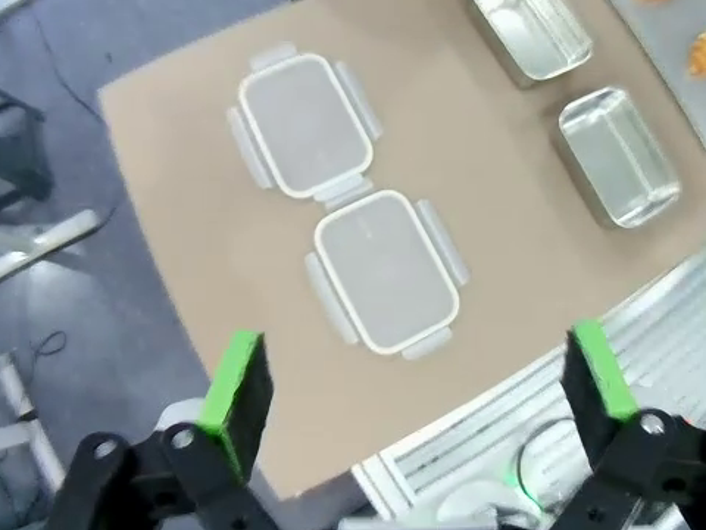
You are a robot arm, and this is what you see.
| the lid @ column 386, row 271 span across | 13.3 centimetres |
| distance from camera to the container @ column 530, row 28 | 78.6 centimetres |
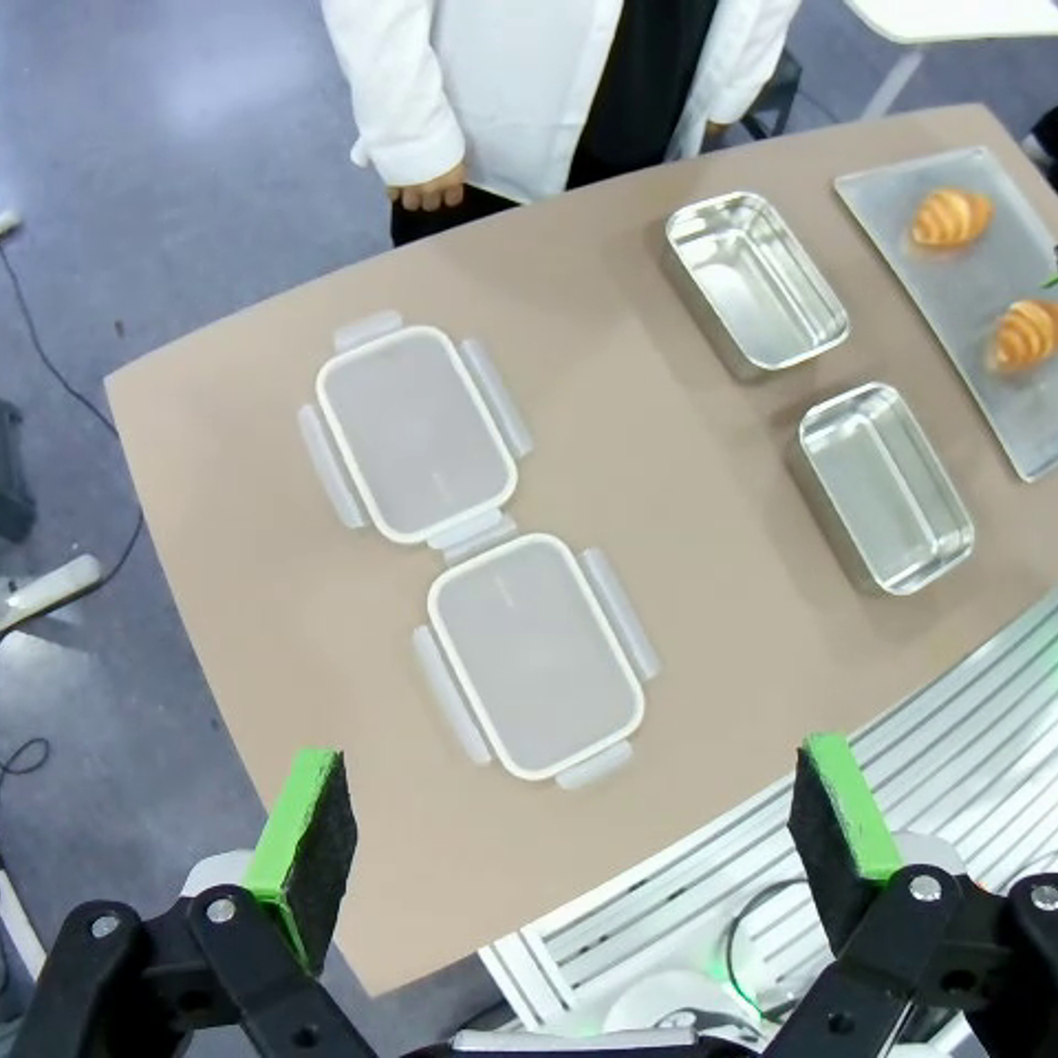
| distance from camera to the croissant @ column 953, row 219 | 80.8 centimetres |
